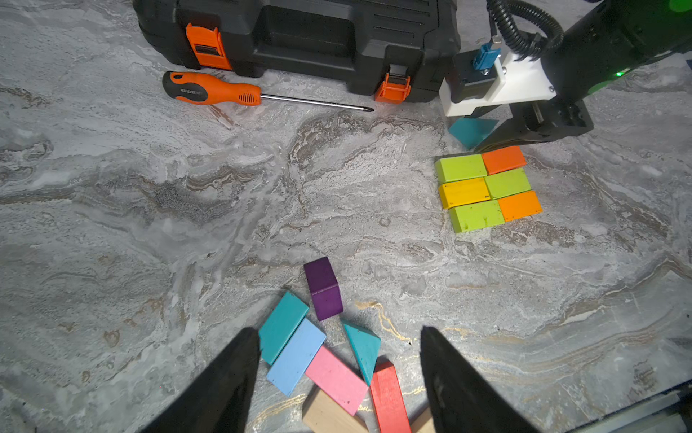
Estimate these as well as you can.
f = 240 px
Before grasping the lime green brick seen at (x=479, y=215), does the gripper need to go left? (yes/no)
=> No.
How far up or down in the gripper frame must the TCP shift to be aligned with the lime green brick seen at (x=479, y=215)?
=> Down: 5.8 centimeters.
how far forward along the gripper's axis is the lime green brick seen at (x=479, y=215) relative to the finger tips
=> 19.9 centimeters.
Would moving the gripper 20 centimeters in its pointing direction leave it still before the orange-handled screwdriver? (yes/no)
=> Yes.
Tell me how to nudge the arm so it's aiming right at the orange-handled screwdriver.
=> Left: 17.1 centimeters, then up: 7.4 centimeters.
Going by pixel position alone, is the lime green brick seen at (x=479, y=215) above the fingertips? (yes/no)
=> Yes.
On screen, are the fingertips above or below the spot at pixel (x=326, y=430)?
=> Above.
